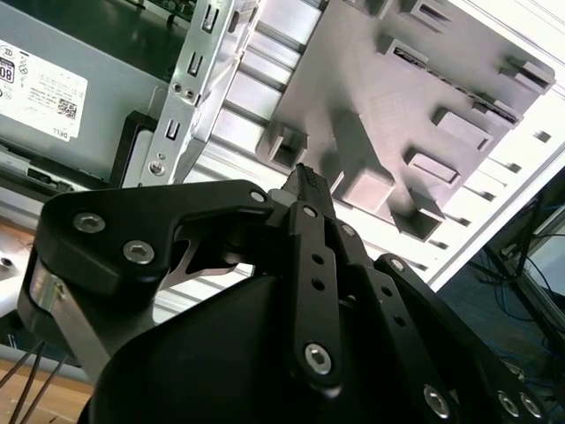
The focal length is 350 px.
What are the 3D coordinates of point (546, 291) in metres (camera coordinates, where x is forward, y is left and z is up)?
(1.344, -1.032, -0.319)

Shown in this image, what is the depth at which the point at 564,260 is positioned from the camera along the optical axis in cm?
130.1

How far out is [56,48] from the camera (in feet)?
0.596

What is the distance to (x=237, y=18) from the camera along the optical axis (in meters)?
0.180

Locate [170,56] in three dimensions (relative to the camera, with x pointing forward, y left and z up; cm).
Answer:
(23.0, 7.3, 10.1)

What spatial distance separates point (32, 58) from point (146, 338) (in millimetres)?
194

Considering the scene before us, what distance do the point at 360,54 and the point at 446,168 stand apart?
0.147m

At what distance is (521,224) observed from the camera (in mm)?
1333

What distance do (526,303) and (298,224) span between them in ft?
3.920

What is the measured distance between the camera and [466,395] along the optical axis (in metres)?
0.085

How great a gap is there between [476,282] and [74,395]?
152.6cm

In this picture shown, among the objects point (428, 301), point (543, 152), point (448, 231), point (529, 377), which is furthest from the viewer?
point (529, 377)

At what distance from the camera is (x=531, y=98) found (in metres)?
0.330

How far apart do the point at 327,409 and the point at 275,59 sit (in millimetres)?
319

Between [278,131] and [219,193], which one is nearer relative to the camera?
[219,193]

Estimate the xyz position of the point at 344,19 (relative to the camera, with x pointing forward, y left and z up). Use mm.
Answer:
(303, -55, 165)

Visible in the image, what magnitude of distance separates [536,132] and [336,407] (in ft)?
1.316

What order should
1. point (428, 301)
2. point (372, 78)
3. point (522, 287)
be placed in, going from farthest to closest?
point (522, 287) > point (372, 78) > point (428, 301)

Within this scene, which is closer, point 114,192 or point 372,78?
point 114,192

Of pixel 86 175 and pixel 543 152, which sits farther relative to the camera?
pixel 543 152

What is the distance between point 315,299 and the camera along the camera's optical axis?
0.265 feet

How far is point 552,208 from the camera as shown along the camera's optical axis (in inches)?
44.21

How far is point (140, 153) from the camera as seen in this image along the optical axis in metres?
0.199
